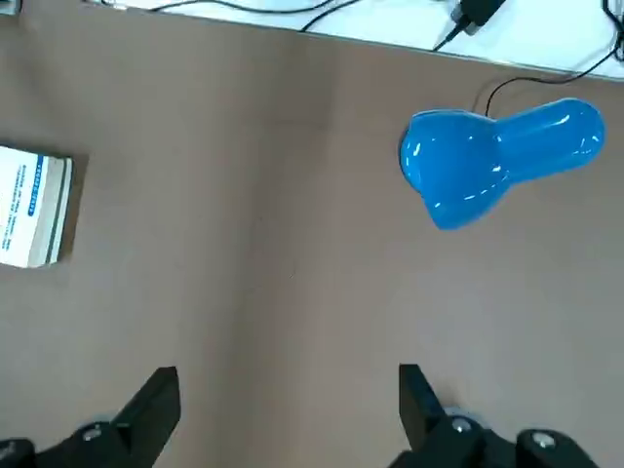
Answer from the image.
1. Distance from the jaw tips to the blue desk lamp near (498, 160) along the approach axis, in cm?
Estimated 14.7 centimeters.
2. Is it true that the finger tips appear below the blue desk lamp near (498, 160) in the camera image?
Yes.
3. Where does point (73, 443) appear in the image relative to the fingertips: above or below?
In the image, point (73, 443) is below the fingertips.
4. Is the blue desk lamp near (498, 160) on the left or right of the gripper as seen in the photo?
That's right.
